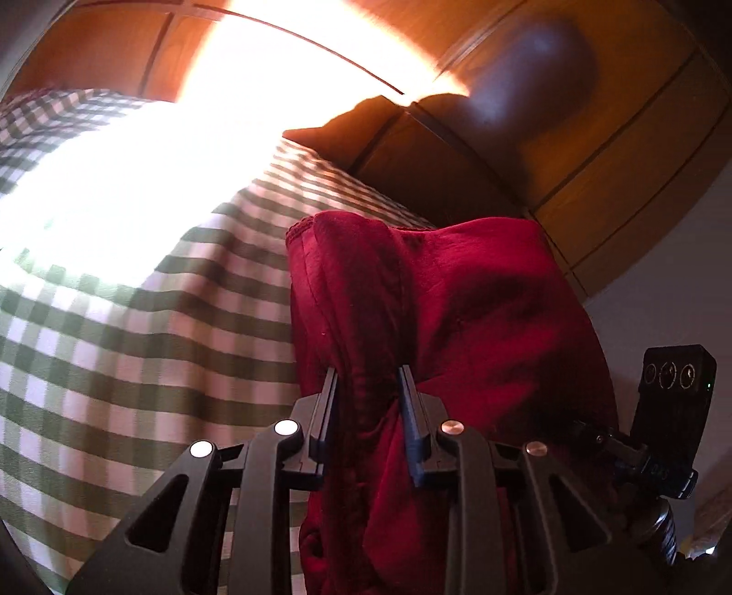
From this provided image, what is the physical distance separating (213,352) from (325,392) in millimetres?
89

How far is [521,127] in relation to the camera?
369 millimetres

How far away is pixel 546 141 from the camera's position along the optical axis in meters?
0.385

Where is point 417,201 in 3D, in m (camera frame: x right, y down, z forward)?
(0.104, -0.208, 0.513)

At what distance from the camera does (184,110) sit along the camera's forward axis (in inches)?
10.03

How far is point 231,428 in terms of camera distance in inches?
5.10

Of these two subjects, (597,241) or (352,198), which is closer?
(352,198)

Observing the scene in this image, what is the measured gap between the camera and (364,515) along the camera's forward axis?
0.088m

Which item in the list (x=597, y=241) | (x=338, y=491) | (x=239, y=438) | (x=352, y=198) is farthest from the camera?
(x=597, y=241)

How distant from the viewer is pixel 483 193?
0.508 meters

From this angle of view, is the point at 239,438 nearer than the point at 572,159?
Yes

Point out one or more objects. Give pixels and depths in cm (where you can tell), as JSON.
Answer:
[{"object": "strong sunlit glare", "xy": [115, 183]}, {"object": "green-and-white checked cloth", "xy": [137, 343], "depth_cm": 11.8}, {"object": "dark red garment", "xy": [439, 321], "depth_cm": 13.1}]

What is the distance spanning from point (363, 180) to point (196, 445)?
18.99 inches

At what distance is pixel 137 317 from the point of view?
125mm

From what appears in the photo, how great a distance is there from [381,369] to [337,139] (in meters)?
0.419

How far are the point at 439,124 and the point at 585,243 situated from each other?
2.015 feet

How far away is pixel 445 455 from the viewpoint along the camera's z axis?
0.226ft

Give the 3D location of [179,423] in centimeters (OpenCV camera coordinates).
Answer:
(-9.0, 5.6, 10.8)
